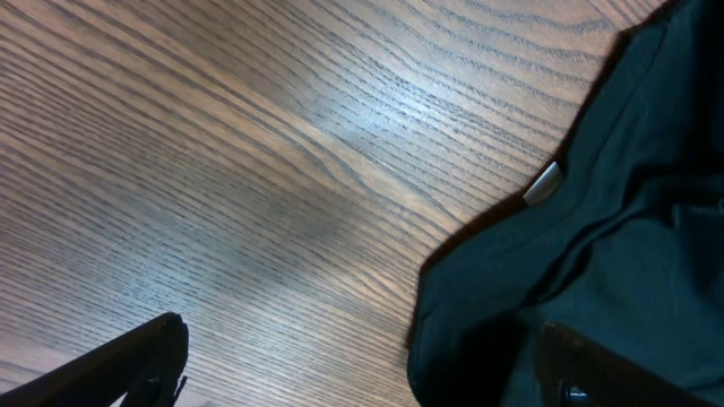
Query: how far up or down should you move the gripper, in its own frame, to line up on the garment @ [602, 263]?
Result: 5.9 cm down.
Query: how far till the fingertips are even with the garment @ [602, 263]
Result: 11.5 cm.
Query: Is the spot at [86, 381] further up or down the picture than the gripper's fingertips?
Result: Down.
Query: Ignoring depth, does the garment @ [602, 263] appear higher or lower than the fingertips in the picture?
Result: Higher.
